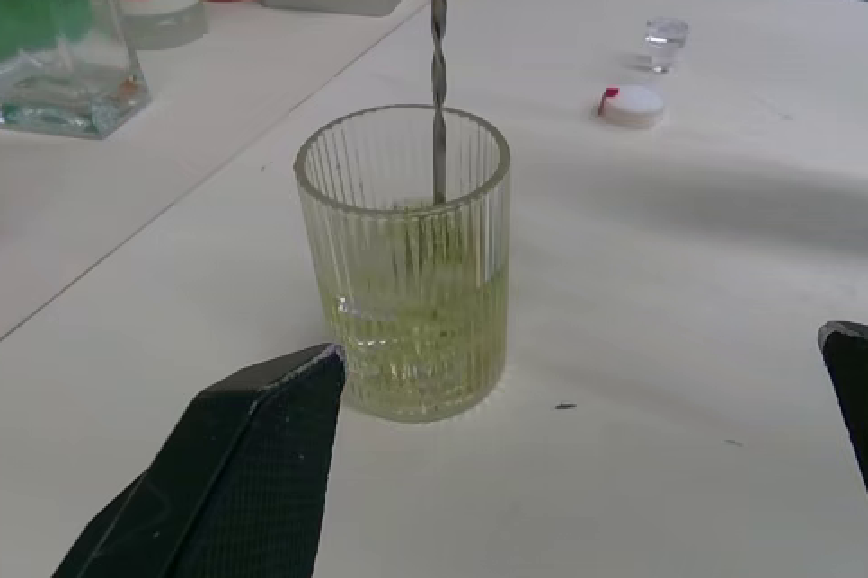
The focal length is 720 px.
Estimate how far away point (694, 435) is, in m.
0.257
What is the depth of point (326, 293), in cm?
24.1
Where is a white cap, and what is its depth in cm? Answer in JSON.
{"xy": [633, 105], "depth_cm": 43.4}
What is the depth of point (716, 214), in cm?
36.5
